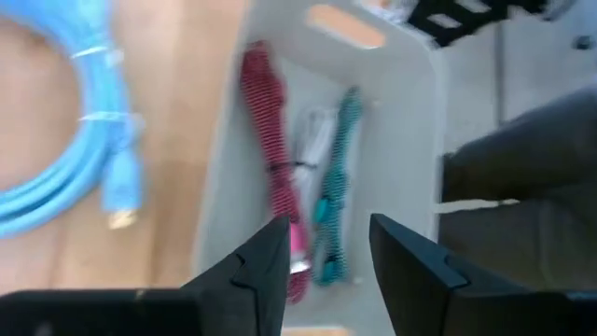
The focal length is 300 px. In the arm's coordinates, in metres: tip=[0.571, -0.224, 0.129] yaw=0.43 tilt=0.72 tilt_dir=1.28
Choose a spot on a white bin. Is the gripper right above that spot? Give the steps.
White bin: pixel (415, 140)
Spot straight below the gripper: (237, 223)
Error right in the image ≈ 0.108 m
Error up in the image ≈ 0.056 m
Image right, in the arm's axes = (cos(yaw), sin(yaw)) = (cos(0.43), sin(0.43)) = (0.909, 0.417)
Image up, in the arm's axes = (-sin(yaw), cos(yaw)) = (-0.417, 0.909)
Move = error right * image right + error up * image up = 0.108 * (0.909, 0.417) + 0.056 * (-0.417, 0.909) = (0.075, 0.096) m
Target = tip + move = (0.571, -0.224) + (0.075, 0.096) = (0.646, -0.128) m
Distance to move = sqrt(0.075^2 + 0.096^2) = 0.122 m
Lined up (within 0.02 m)? 0.122 >= 0.02, so no
